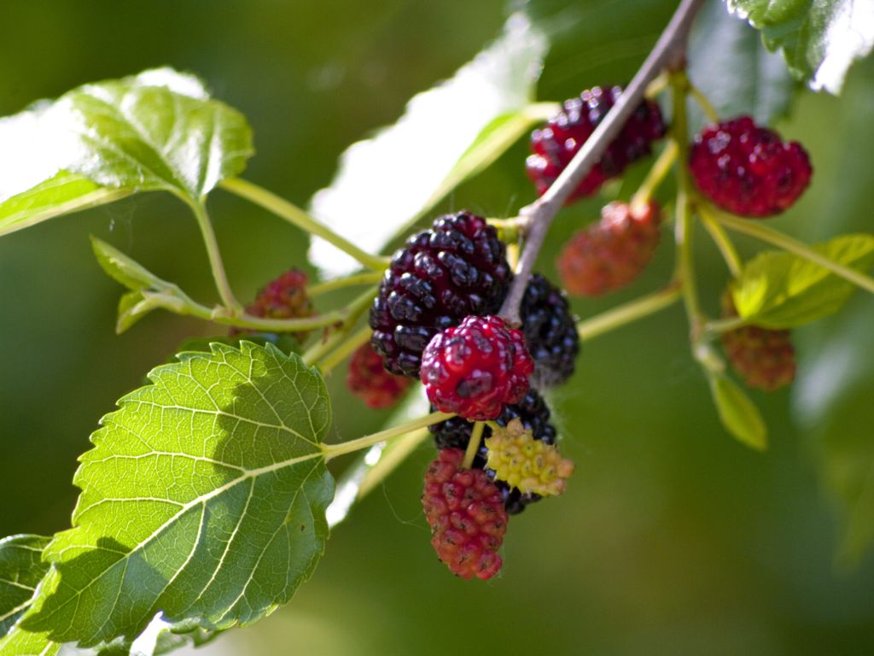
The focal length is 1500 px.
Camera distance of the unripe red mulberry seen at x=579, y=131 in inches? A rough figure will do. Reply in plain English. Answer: Estimated at 9 inches.
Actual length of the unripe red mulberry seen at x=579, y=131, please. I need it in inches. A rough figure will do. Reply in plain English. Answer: Around 1 inch, longest side.
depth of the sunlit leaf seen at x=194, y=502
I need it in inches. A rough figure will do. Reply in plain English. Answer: 7 inches.
